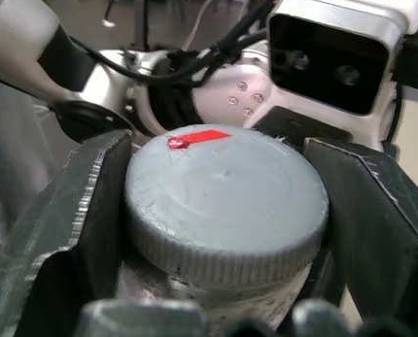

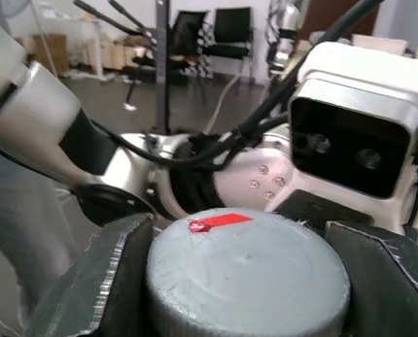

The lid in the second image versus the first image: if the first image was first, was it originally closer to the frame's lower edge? no
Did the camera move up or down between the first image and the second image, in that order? up
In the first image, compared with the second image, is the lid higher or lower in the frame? higher
